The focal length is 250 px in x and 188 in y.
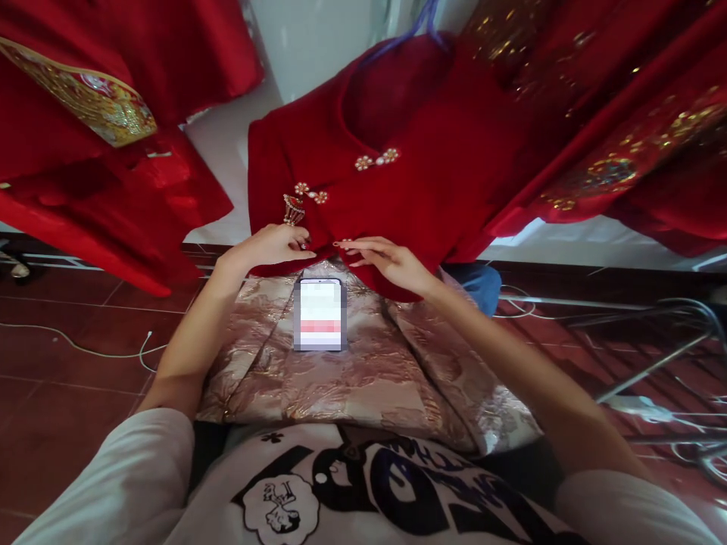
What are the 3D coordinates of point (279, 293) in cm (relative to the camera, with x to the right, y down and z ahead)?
(-15.0, 5.0, 42.3)

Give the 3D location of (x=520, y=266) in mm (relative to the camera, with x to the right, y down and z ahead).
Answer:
(705, -35, 1313)

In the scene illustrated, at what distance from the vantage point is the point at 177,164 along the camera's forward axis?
0.57 metres

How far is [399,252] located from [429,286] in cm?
6.7

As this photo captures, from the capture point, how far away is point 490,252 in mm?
1169

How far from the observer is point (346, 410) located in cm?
25.0

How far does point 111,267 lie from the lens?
1.597 ft

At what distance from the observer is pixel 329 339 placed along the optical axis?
1.273 feet

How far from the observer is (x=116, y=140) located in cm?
32.6

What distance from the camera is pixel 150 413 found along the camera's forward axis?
17.9 centimetres

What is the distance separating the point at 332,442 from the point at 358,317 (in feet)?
0.78

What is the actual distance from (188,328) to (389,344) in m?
0.27

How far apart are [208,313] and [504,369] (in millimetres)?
352

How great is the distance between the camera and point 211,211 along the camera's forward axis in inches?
29.72

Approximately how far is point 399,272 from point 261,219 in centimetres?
30.5

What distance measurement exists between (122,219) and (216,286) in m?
0.50

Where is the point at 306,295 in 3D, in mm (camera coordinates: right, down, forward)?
(-174, 92, 736)

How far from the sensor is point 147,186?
1.765 feet
